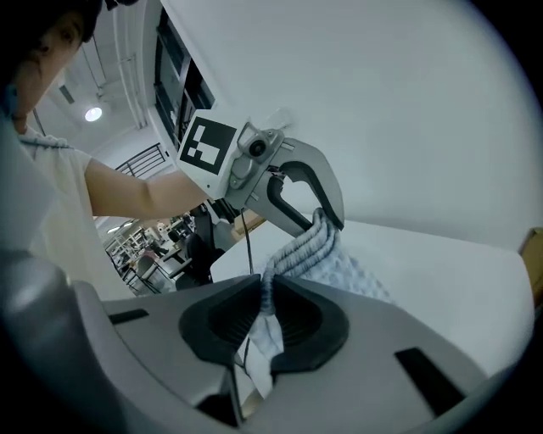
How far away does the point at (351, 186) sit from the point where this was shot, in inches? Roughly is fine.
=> 19
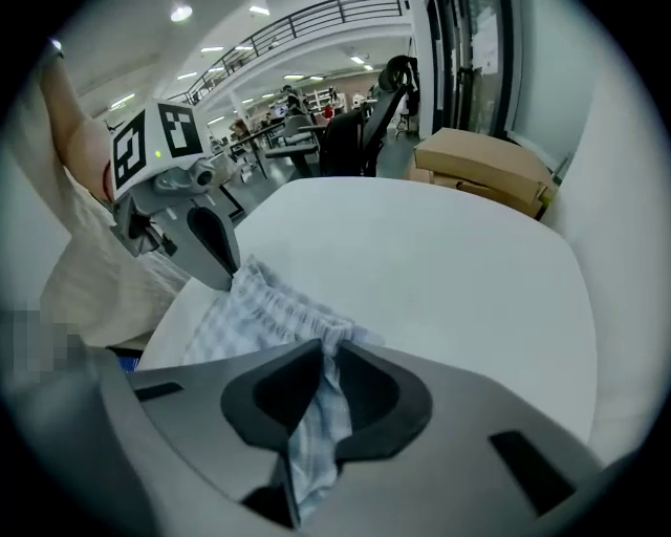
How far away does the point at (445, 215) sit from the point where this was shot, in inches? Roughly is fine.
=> 8
